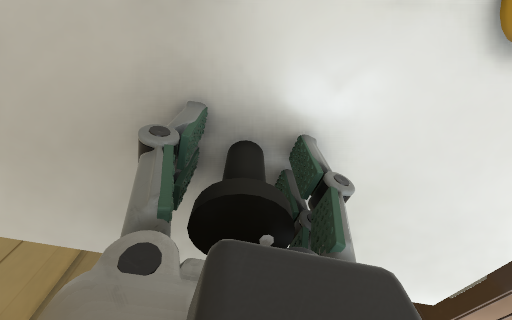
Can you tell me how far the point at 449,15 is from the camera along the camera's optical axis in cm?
10.3

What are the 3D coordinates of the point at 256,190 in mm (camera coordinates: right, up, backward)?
(0, -12, -82)

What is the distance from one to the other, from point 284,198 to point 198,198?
3.8 centimetres

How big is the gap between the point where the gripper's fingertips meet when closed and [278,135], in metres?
0.03

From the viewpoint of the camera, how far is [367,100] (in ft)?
0.41

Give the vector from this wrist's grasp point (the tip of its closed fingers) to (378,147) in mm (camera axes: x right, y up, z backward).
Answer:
(94, 10, -8)

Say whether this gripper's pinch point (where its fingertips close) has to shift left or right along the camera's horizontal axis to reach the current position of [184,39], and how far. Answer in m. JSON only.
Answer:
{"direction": "left", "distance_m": 0.030}

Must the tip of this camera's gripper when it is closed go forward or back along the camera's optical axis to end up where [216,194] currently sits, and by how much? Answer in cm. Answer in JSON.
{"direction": "back", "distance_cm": 5.4}

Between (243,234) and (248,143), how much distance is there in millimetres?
62

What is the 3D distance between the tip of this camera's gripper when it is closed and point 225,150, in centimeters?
1.8

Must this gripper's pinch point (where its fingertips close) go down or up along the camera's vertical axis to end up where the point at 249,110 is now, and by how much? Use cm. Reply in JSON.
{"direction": "up", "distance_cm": 3.2}

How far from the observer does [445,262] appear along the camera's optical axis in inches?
8.90

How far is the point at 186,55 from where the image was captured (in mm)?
111

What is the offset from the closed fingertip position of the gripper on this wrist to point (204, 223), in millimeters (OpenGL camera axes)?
(-14, -26, 48)

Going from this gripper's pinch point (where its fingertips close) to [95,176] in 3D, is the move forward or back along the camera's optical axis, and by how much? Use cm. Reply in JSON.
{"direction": "forward", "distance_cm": 1.8}

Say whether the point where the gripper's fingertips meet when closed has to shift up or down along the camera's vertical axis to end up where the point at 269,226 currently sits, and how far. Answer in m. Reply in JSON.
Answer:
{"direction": "down", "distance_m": 0.028}

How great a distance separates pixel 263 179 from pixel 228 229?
0.114 feet

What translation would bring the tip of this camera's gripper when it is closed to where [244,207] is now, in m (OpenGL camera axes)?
(0.003, -0.018, 0.053)

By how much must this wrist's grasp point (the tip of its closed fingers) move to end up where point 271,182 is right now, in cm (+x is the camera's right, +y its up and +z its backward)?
(2.0, -1.6, -2.4)

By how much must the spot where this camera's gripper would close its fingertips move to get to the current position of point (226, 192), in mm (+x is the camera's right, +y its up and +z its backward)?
(-4, -11, 55)
